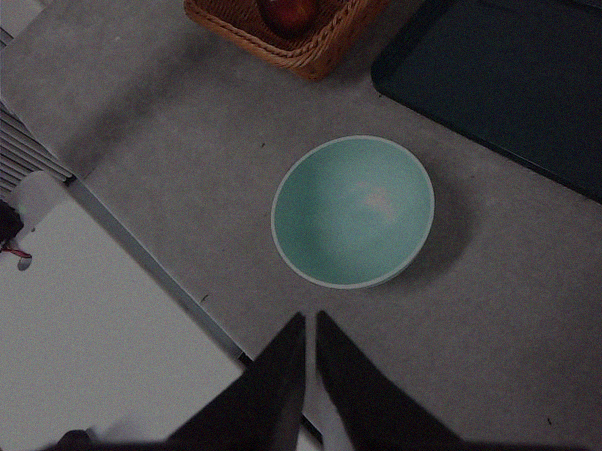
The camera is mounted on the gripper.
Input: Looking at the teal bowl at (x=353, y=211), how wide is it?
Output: About 120 millimeters.
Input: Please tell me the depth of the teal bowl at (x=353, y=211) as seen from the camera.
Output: About 360 millimeters.
